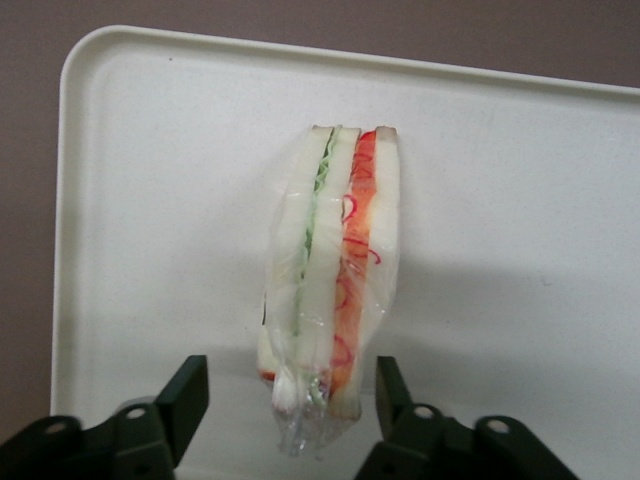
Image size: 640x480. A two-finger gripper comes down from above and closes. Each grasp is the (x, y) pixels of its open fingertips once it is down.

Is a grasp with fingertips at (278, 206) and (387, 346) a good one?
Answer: No

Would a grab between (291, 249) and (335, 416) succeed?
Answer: No

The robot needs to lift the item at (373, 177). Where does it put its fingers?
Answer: [[245, 252], [422, 270]]

